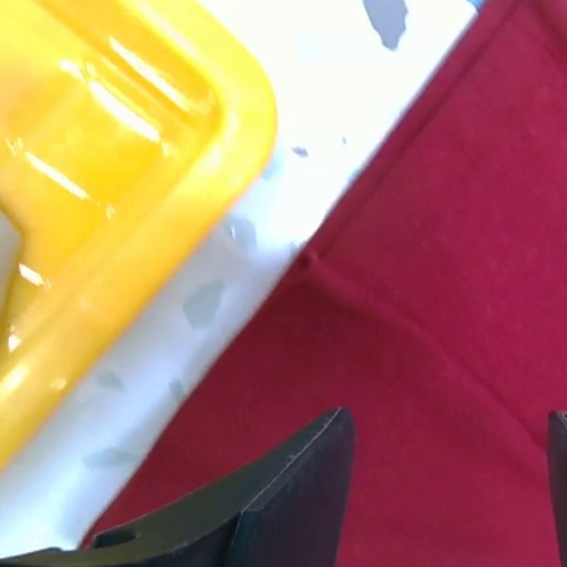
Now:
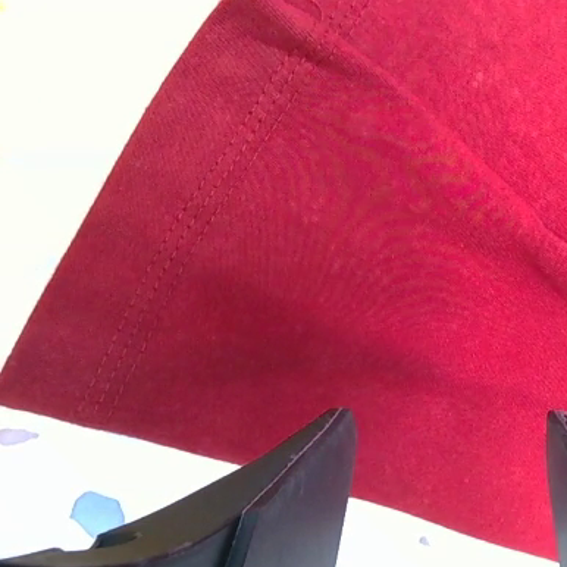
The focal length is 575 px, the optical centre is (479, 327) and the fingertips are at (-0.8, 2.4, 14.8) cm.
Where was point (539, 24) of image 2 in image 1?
[544, 272]
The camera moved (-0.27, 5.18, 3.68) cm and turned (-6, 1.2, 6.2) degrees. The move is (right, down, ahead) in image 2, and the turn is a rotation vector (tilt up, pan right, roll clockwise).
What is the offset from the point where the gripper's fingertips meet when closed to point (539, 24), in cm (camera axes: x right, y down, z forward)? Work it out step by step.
Same point in image 1: (544, 272)
Lens distortion: small
Corrected for the turn = (544, 272) rotated by (6, -1.2, -6.2) degrees = (523, 204)
Disparity in y = 204 - 24 = 180 px
Pixels from centre = 204 - 327 = -123 px
Depth = (focal length * move down - pixels from centre * move ahead) / disparity = (575 * 5.18 - (-123) * 3.68) / 180 = (2978.5 - (-452.64)) / 180 = 3431.14 / 180 = 19.1 cm
Right of the camera = (x - centre x) * depth / focal length = (539 - 479) * 19.1 / 575 = 2.0 cm
Down from the camera = (y - centre y) * depth / focal length = (24 - 327) * 19.1 / 575 = -10.1 cm
Offset = (right, down, depth) - fingertips = (2.0, -10.1, 19.1) - (-0.8, 2.4, 14.8) = (2.8, -12.5, 4.3) cm
Is that point where the fingertips would close? no
